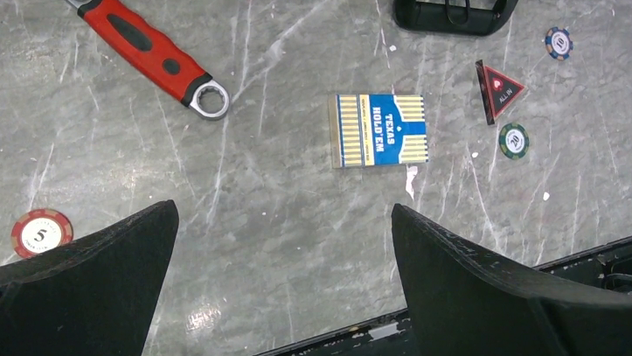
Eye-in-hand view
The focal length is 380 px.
Counting only the direction the gripper points, the blue-yellow card box at column 380, row 129 is ahead of the jaw tips by 16.5 centimetres.
To reach the red chip at column 42, row 231, the hand has to go left.
The left/right gap between the gripper fingers and the red-handled wrench at column 146, row 43 measures 11.6 centimetres to the left.
Along where the gripper points, the separation between its tips and the red-handled wrench at column 146, row 43 is 18.2 centimetres.
The left/right gap between the gripper fingers and the case handle at column 457, row 3 measures 16.8 centimetres to the right.
The gap between the jaw tips and the red triangular token at column 498, row 89 is about 35.4 centimetres.
Along the gripper's pointing direction, the red chip at column 42, row 231 lies ahead of the fingertips by 5.8 centimetres.
